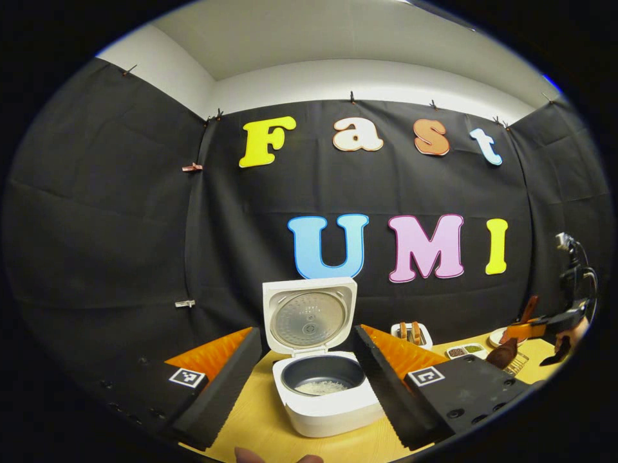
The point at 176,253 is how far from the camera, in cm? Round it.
Approximately 79 cm.
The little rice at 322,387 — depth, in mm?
Around 405 mm.
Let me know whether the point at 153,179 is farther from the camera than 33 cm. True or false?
true
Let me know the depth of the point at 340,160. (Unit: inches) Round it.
Somewhere near 34 in.
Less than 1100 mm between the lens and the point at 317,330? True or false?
true
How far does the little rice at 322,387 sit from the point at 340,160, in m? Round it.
0.96 m or so.
